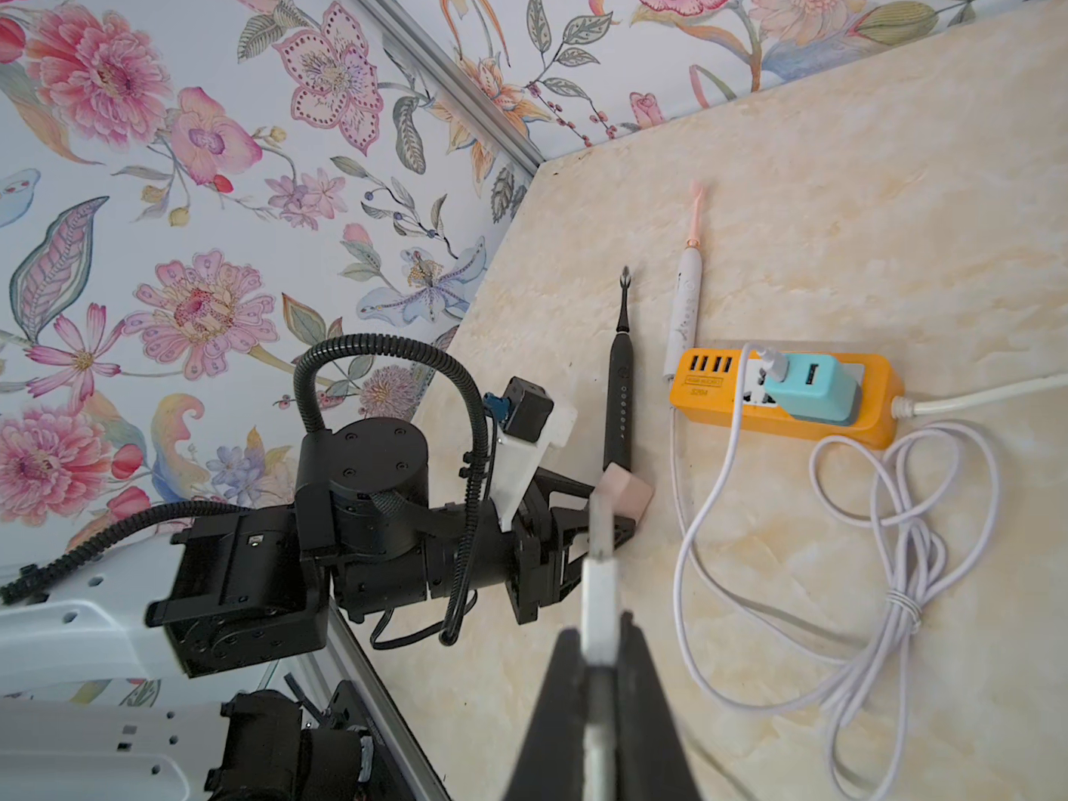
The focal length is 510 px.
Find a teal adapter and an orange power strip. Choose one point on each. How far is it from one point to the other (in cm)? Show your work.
Teal adapter: at (818, 394), depth ≈ 28.5 cm
Orange power strip: at (702, 394), depth ≈ 39.2 cm
Difference in the image plane ≈ 4.4 cm
Depth difference = 39.2 − 28.5 = 10.7 cm
Straight-line distance = √(difference in the image plane² + depth difference²) = √(4.4² + 10.7²) = 11.6 cm
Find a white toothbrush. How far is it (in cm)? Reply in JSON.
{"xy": [686, 283], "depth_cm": 47.0}
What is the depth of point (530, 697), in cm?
41.3
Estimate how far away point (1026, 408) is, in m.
0.282
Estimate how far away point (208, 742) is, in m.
0.386
